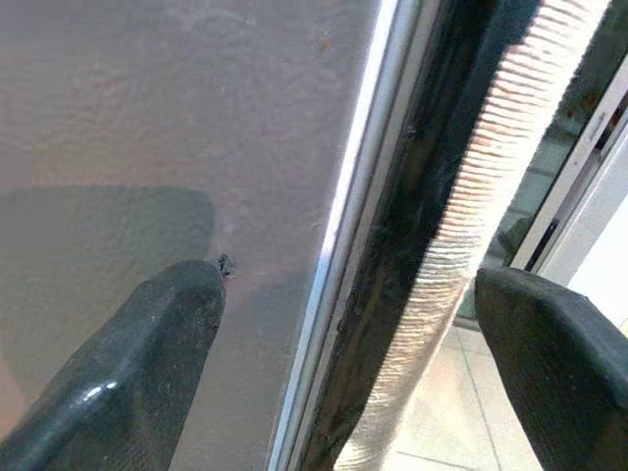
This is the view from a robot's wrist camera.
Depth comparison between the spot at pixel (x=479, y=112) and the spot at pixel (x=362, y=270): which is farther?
The spot at pixel (x=362, y=270)
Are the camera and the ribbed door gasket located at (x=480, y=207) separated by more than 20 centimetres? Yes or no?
No
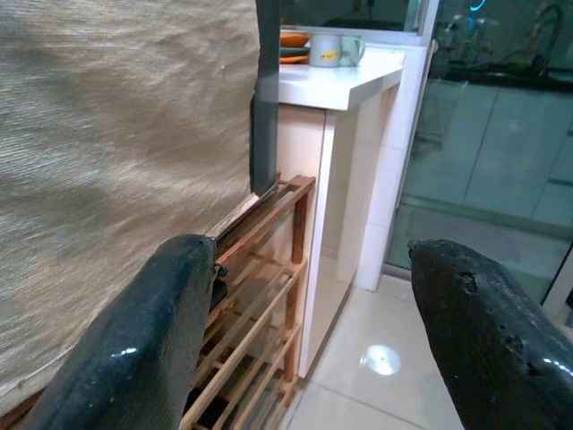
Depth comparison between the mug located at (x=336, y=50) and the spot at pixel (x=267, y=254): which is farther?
The mug located at (x=336, y=50)
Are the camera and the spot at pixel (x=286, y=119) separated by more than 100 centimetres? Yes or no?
No
